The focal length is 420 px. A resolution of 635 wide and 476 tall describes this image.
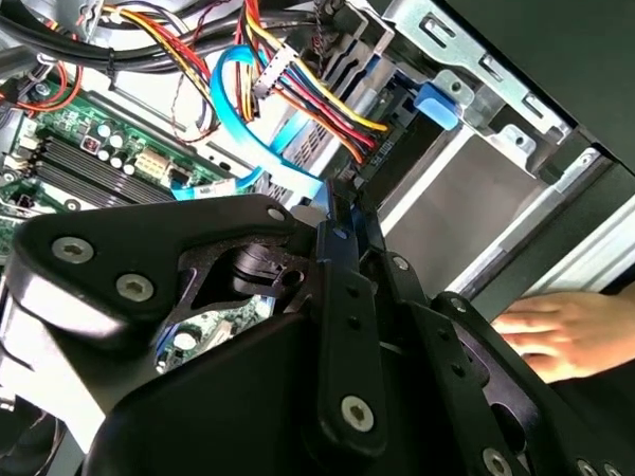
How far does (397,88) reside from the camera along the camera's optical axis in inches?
6.28

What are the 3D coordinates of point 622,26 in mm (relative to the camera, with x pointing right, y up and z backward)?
(97, 67, -131)

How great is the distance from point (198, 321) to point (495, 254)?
28.7 centimetres

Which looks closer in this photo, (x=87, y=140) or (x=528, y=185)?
(x=528, y=185)

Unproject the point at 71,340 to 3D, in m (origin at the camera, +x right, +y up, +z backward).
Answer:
(-0.040, -0.017, -0.068)

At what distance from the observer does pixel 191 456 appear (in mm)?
55

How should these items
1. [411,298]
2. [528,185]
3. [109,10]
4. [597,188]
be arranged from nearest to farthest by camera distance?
[411,298] → [597,188] → [528,185] → [109,10]

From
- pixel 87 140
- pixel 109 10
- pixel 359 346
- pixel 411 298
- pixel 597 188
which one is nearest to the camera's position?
pixel 359 346

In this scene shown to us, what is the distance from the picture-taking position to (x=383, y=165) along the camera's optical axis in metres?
0.169

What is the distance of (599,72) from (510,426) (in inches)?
4.65

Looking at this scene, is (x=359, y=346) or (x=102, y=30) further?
(x=102, y=30)

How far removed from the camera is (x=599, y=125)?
148mm

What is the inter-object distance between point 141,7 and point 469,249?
23.4cm

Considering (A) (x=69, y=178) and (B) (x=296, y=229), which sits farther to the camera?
(A) (x=69, y=178)

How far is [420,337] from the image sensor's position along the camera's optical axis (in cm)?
9.1

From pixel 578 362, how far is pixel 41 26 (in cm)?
48.6

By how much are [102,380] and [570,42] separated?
158 mm

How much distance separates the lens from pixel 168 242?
0.083 metres

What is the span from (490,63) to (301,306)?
103 millimetres

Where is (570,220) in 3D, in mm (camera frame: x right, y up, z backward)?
(102, 7, -168)

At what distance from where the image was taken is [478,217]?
0.226m

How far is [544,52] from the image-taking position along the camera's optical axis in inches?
5.25

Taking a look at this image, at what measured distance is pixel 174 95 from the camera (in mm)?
290
